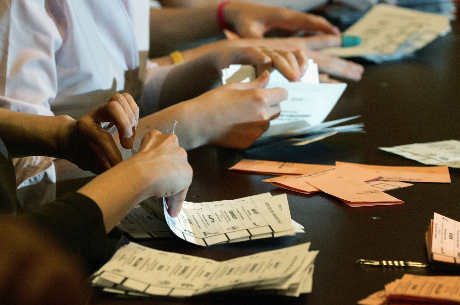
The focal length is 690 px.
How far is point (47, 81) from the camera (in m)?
1.223
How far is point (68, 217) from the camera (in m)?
0.842
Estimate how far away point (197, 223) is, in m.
0.995
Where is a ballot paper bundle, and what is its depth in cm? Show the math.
Position in the image: (206, 273)
Edge pixels: (96, 273), (312, 272)
Span in pixels = √((312 - 96)² + (273 - 272)²) = 216 px
True span ≈ 27.2 cm
Distance = focal length · true span / span in pixels = 690 · 27.2 / 216 = 86.9 cm
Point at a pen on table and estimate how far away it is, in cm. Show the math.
Position in the image: (391, 263)
Edge pixels: (356, 261), (427, 265)
Span in pixels = √((427 - 356)² + (265 - 261)²) = 71 px
True span ≈ 9.5 cm
Distance = focal length · true span / span in pixels = 690 · 9.5 / 71 = 92.3 cm
